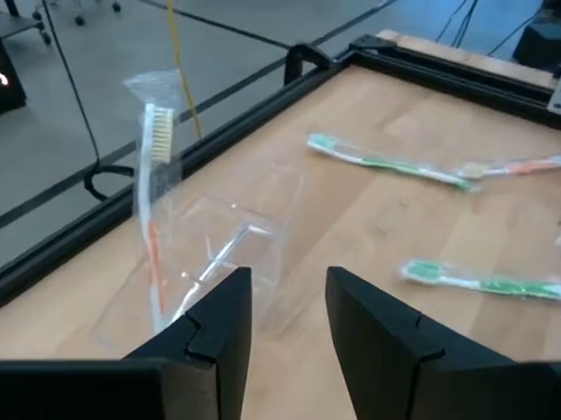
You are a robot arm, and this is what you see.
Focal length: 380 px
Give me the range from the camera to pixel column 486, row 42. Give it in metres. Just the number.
2.891
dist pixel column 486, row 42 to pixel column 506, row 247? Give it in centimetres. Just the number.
311.1
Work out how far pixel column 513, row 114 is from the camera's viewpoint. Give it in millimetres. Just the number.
536
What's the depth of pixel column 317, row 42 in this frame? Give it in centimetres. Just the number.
278.5
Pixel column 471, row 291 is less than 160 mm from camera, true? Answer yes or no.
No
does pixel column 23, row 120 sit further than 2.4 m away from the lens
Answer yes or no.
No
